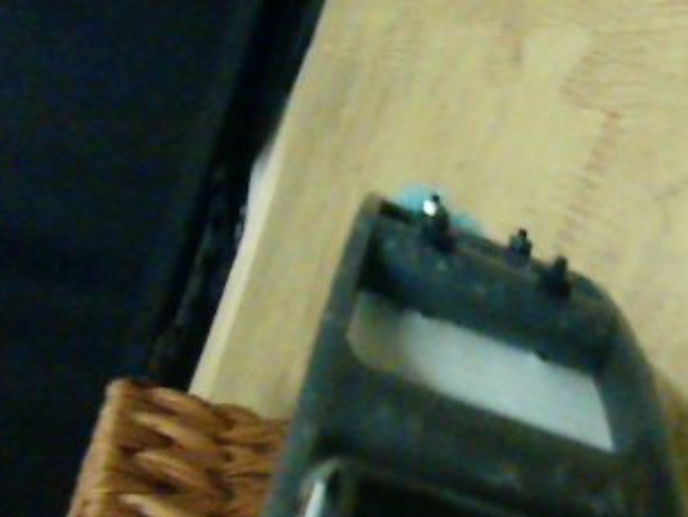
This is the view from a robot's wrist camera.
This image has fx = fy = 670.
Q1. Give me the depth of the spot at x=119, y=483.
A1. About 20.1 cm.

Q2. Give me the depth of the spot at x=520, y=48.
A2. About 20.6 cm.

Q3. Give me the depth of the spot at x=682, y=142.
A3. About 12.7 cm.

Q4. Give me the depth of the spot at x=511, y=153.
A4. About 19.3 cm.

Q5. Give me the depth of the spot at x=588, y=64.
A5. About 16.7 cm.

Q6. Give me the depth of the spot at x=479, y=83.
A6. About 22.9 cm.

